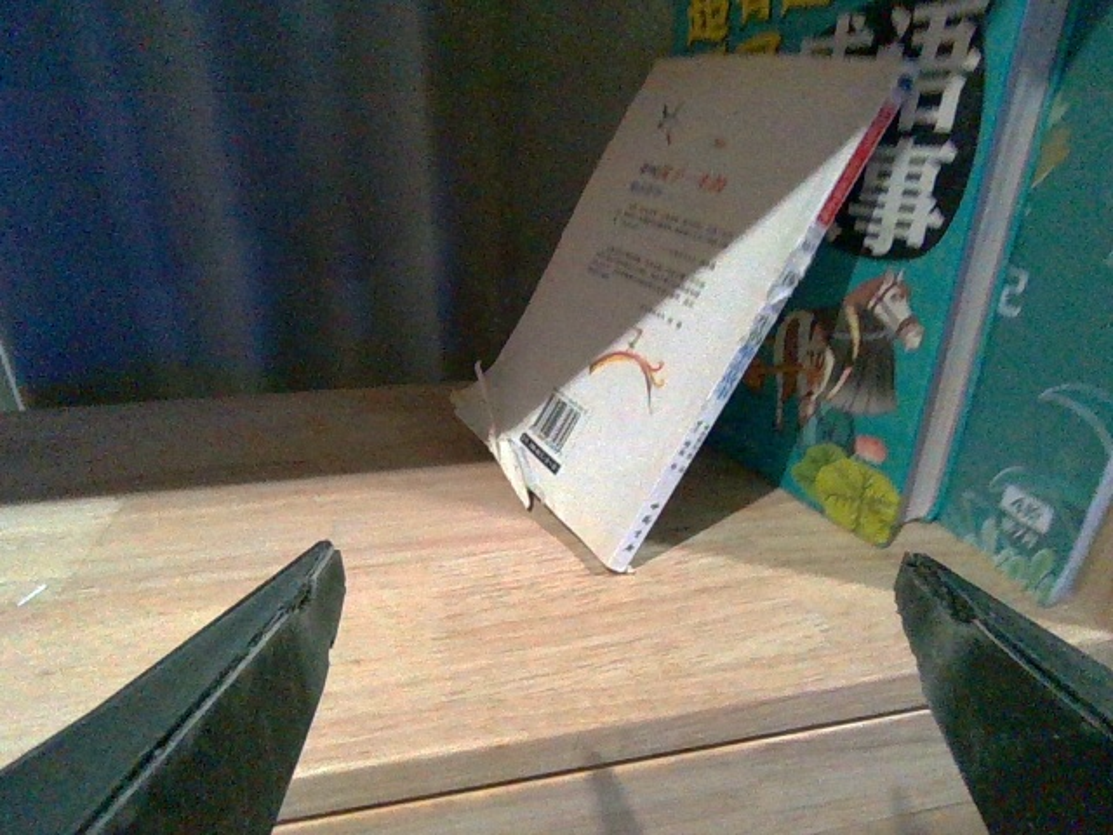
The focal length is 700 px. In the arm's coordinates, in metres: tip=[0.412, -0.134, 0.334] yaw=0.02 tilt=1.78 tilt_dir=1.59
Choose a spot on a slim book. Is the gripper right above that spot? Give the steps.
Slim book: pixel (1044, 418)
Spot straight below the gripper: below the picture
Offset right in the picture ≈ 0.160 m
Offset up in the picture ≈ 0.134 m
Picture right, in the arm's axes = (cos(yaw), sin(yaw)) = (cos(0.02), sin(0.02)) = (1.000, 0.020)
Picture up, in the arm's axes = (-sin(yaw), cos(yaw)) = (-0.020, 1.000)
Move = offset right × picture right + offset up × picture up = 0.160 × (1.000, 0.020) + 0.134 × (-0.020, 1.000) = (0.157, 0.137) m
New position = tip + move = (0.412, -0.134) + (0.157, 0.137) = (0.569, 0.003) m
Distance to move = √(0.157² + 0.137²) = 0.208 m
Lined up (within 0.02 m)? 0.208 ≥ 0.02, so no
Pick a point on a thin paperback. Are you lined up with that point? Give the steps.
Thin paperback: pixel (696, 313)
Spot straight below the gripper: below the picture
Offset right in the picture ≈ 0.045 m
Offset up in the picture ≈ 0.169 m
Picture right, in the arm's axes = (cos(yaw), sin(yaw)) = (cos(0.02), sin(0.02)) = (1.000, 0.020)
Picture up, in the arm's axes = (-sin(yaw), cos(yaw)) = (-0.020, 1.000)
Move = offset right × picture right + offset up × picture up = 0.045 × (1.000, 0.020) + 0.169 × (-0.020, 1.000) = (0.042, 0.170) m
New position = tip + move = (0.412, -0.134) + (0.042, 0.170) = (0.454, 0.036) m
Distance to move = √(0.042² + 0.170²) = 0.175 m
Lined up (within 0.02 m)? 0.175 ≥ 0.02, so no
